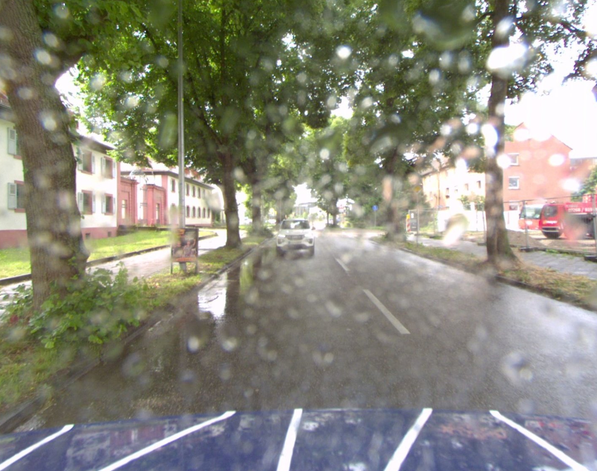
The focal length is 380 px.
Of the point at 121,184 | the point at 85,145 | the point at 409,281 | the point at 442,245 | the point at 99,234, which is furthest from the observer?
the point at 121,184

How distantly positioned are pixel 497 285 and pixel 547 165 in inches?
1692

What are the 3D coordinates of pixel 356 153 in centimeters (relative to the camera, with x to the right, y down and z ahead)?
(429, -607, 2797)

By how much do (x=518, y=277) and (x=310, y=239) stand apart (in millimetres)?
8253

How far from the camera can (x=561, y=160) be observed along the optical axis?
4371 centimetres

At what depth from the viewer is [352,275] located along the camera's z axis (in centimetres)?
1071

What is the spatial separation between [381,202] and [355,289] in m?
45.1

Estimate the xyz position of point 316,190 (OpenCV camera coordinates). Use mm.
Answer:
(3163, -7805, 65478)

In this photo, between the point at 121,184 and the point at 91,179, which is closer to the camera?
the point at 91,179

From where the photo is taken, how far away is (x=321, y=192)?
60260 mm

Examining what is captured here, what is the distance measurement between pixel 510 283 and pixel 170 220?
41.3 meters

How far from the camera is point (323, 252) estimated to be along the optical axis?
1714 cm

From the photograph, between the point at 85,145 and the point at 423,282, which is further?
the point at 85,145

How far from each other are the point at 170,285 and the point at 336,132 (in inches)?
1949

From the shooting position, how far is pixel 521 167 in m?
43.7

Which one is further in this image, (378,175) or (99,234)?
(99,234)

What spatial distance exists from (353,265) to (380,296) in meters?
5.00

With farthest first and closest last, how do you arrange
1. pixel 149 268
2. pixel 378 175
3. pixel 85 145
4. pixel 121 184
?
1. pixel 121 184
2. pixel 85 145
3. pixel 378 175
4. pixel 149 268

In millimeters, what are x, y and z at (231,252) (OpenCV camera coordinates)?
(-2899, 692, 16447)

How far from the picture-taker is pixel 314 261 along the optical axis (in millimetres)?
13798

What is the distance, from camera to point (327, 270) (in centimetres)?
1166

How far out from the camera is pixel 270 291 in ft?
28.6

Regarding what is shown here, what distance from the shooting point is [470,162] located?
2117 cm
